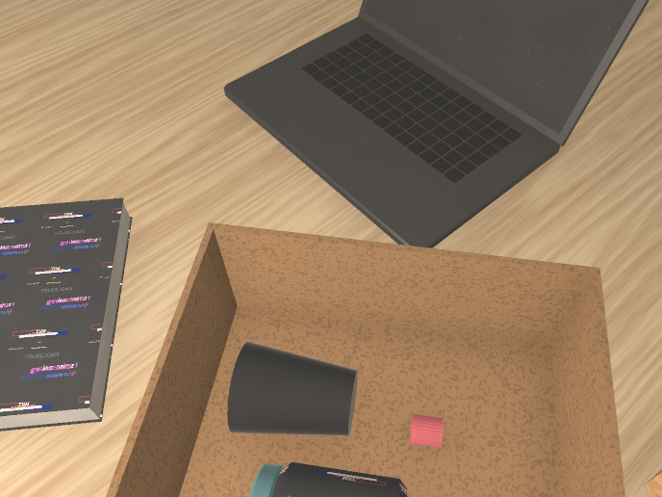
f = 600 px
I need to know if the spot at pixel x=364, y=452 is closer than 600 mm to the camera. yes
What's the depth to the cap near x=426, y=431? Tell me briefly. About 467 mm.
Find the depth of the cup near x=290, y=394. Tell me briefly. Looks like 446 mm.
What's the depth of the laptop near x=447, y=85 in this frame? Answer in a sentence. It's 737 mm away.
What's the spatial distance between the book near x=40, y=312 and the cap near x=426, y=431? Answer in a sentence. They're about 350 mm apart.
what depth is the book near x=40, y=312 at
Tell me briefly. About 539 mm.
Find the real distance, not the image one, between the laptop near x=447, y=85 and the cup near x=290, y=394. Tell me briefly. Around 459 mm.
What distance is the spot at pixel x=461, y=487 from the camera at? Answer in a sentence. That's 461 mm.
